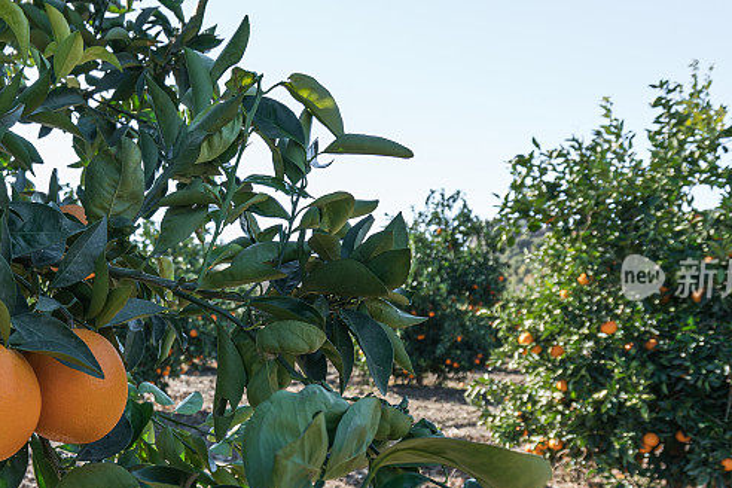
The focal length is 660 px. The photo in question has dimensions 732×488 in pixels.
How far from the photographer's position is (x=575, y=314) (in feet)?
16.5

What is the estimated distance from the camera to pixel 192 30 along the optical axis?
1259 mm

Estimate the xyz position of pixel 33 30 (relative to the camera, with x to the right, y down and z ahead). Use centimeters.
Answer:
(-58, -37, 116)

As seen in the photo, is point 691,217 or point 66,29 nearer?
point 66,29

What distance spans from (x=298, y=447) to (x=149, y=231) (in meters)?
7.16

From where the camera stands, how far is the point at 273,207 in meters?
0.89

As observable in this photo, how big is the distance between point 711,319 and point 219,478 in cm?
428

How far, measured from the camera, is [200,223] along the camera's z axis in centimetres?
84

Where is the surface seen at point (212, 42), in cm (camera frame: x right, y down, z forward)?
(-31, -40, 134)

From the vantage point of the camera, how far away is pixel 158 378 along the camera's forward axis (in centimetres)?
875

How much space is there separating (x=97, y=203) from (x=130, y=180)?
4 cm

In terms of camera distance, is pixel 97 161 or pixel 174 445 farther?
pixel 174 445

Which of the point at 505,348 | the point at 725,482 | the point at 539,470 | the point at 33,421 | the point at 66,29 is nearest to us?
the point at 539,470

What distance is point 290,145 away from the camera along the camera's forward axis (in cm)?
87

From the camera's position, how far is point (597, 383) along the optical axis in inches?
188

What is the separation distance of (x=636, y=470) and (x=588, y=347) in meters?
0.89

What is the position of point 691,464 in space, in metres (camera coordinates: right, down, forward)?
(2.12, 1.44, 4.28)

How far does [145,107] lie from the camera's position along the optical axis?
1.42m

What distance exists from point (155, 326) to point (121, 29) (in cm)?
60

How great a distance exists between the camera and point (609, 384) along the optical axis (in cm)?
457

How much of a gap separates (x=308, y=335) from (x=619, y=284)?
14.8 ft

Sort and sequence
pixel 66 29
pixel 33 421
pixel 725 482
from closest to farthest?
pixel 33 421, pixel 66 29, pixel 725 482

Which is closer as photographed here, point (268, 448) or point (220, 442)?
point (268, 448)
